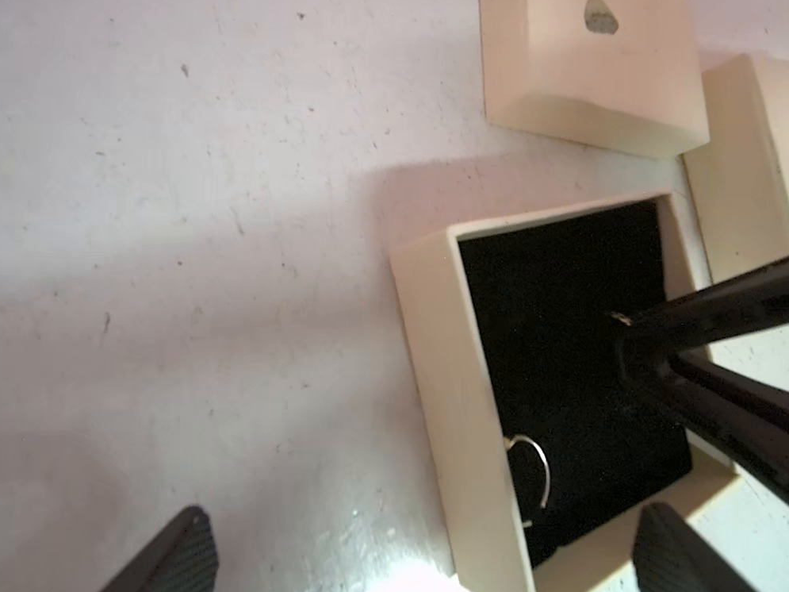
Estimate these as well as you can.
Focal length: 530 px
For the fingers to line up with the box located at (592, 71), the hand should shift 0.055 m to the right.
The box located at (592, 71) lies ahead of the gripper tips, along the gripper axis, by 0.114 m.
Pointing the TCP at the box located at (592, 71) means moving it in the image up.
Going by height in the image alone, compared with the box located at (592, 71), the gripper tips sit lower.
